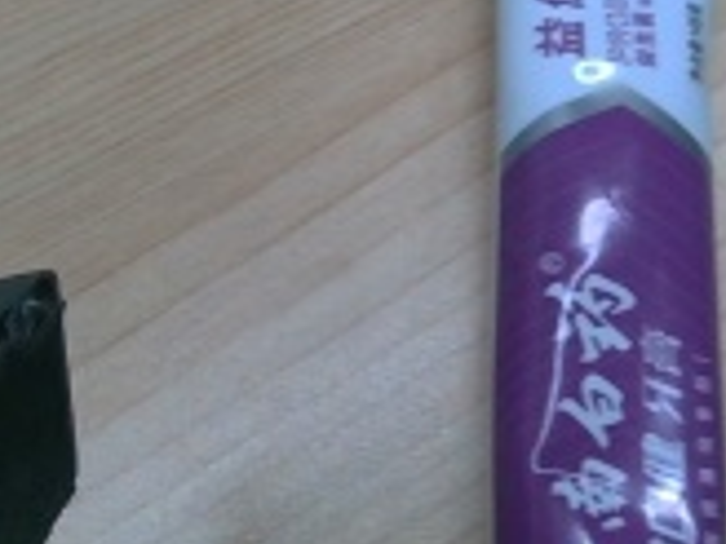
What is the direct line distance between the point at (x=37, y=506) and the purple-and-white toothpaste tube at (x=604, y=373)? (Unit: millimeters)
About 81 mm.
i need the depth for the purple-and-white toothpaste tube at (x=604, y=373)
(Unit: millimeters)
About 137 mm.
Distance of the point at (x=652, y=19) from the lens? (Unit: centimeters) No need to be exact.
About 16 cm.
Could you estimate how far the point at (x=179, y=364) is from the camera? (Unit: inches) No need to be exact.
About 6 in.
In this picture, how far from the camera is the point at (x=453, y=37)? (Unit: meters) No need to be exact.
About 0.18 m.
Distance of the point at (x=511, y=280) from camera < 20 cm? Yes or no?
Yes.
